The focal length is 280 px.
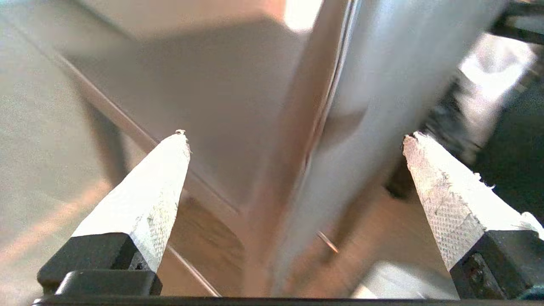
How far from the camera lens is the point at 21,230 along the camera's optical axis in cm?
74.2

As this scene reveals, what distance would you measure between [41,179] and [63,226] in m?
0.213

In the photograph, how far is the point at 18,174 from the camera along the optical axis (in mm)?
863

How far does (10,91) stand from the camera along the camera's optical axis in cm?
113.5

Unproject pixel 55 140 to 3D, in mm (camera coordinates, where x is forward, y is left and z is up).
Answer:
(995, 788, 68)

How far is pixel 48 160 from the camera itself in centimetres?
92.2

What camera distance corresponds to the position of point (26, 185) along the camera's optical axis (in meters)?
0.842

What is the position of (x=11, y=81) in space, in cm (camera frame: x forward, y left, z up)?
(118.1, 112.8, 33.3)

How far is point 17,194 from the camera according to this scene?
2.670 ft

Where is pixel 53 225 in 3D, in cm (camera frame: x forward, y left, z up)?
(77.0, 61.6, -18.8)

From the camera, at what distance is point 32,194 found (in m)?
0.825

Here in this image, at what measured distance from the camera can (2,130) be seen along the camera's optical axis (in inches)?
38.59

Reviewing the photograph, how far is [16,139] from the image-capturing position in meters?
0.964
